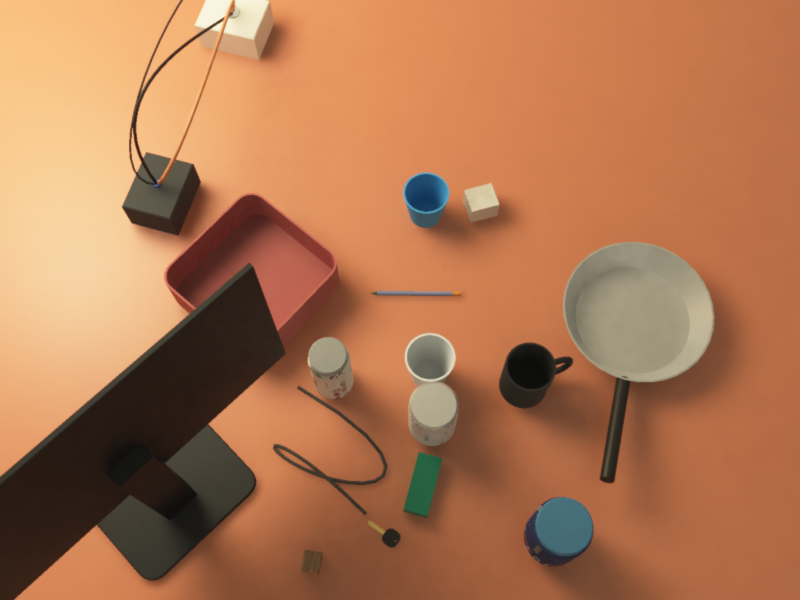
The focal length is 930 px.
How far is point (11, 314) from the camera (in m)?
1.53
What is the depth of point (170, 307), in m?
1.54
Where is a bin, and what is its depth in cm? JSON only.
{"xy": [272, 258], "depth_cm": 156.7}
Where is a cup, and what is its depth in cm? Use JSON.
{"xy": [429, 358], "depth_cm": 149.5}
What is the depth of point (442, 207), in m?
1.52
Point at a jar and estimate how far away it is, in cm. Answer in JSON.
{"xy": [558, 531], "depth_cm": 128.2}
